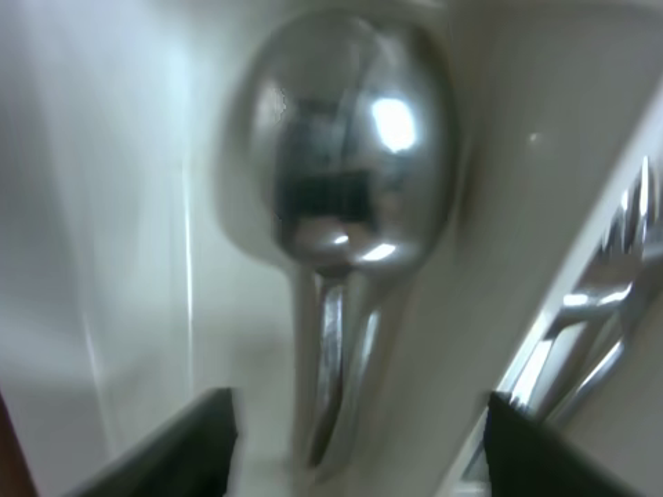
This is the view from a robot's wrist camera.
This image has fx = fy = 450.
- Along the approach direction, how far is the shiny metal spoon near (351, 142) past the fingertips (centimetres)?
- 4.0 centimetres.
